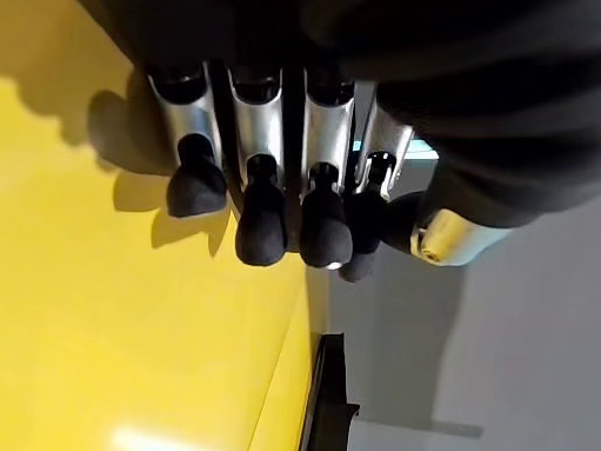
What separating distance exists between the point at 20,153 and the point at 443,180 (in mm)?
94

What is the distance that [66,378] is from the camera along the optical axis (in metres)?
0.089

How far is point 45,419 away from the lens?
0.272ft

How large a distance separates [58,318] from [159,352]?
50mm

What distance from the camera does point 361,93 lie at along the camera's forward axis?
0.129 meters

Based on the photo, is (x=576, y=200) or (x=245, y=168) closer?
(x=576, y=200)

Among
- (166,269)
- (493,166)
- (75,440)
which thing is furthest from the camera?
(166,269)

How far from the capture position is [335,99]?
4.10 inches

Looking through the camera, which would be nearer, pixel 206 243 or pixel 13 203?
pixel 13 203

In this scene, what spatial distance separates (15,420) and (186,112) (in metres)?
0.085

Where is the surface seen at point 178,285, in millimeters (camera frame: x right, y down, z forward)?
(-47, 23, 137)

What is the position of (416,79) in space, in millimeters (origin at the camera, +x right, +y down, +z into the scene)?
(19, -24, 64)

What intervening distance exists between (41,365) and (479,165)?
4.08 inches

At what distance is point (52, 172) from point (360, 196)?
9.1 cm

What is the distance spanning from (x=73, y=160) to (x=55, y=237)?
1.9 centimetres

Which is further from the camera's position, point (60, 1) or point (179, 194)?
point (179, 194)

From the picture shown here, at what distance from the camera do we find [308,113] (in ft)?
0.353

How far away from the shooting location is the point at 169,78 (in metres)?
0.100

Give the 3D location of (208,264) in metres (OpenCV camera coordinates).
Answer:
(-0.041, 0.017, 0.160)

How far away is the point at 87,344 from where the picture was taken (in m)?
0.095

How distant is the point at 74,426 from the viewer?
3.62 inches

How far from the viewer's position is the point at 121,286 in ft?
0.350

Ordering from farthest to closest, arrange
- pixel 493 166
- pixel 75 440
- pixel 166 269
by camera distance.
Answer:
pixel 166 269, pixel 75 440, pixel 493 166
